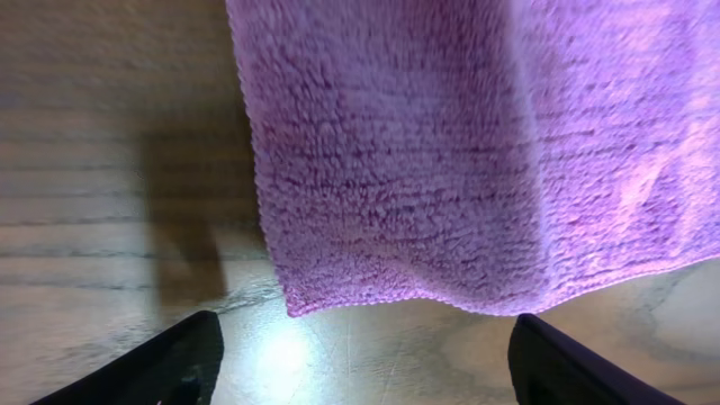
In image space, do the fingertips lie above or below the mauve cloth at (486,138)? below
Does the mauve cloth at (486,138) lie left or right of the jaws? right
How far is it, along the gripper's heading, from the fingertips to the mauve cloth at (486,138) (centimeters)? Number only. 3.3
